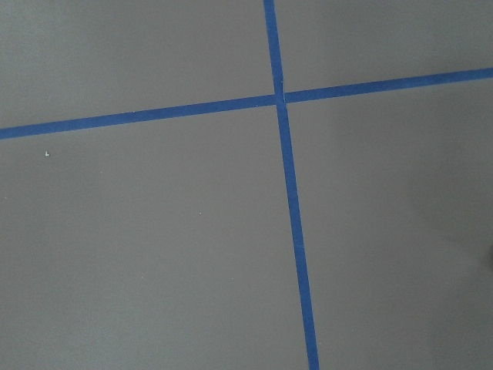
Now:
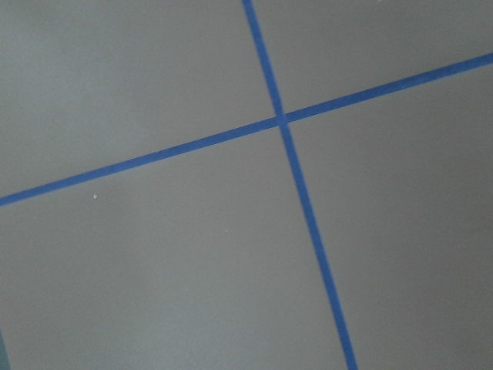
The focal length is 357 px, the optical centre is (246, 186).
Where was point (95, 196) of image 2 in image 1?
[46, 154]
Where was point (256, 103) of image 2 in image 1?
[255, 76]
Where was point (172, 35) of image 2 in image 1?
out of view
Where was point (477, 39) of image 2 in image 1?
[483, 52]
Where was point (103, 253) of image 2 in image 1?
[47, 222]
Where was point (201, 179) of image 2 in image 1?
[180, 151]
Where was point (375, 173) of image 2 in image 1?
[369, 170]
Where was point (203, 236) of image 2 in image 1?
[174, 215]
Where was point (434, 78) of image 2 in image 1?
[439, 82]
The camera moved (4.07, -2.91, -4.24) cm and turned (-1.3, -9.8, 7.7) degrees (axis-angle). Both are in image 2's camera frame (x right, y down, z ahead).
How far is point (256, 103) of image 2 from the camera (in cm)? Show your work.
Match in image 1: (255, 76)
Lens distortion: small
With the camera's turn undone = (255, 76) rotated by (1.3, 9.8, -7.7) degrees = (301, 61)
Disparity in x = 301 - 256 = 45 px
Pixels from centre = 301 - 246 = 55 px
Depth = (focal length * move right - pixels from centre * move ahead) / disparity = (357 * 4.07 - 55 * (-4.24)) / 45 = (1452.99 - (-233.2)) / 45 = 1686.19 / 45 = 37.5 cm
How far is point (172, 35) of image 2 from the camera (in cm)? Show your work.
Match in image 1: out of view, so can't triangulate
Estimated depth ≈ 38.5 cm
